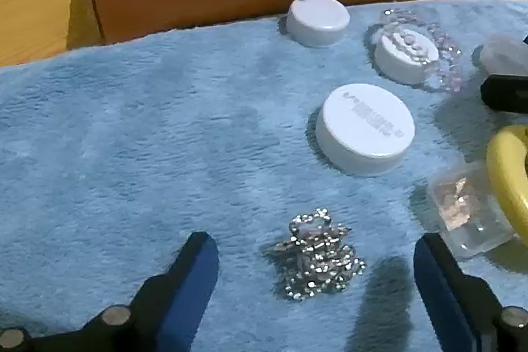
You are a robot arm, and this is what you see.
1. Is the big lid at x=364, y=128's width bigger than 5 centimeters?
No
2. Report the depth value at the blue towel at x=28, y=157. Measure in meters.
0.126
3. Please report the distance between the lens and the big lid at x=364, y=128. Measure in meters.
0.147
